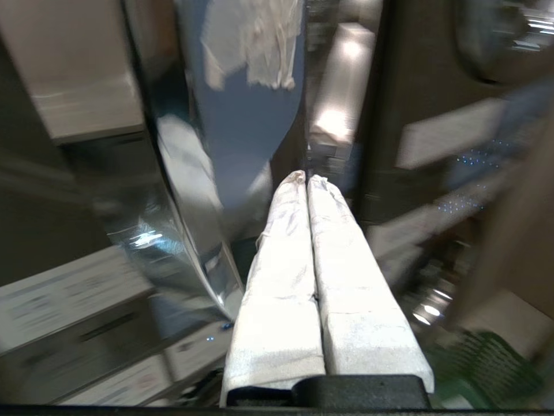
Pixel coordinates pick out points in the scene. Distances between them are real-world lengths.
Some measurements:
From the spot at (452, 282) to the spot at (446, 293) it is 46 mm.
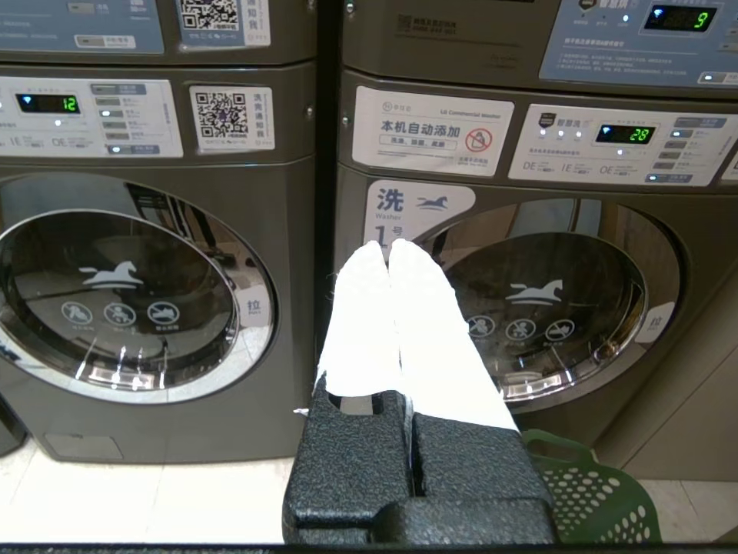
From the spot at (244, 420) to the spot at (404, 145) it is 749 mm.
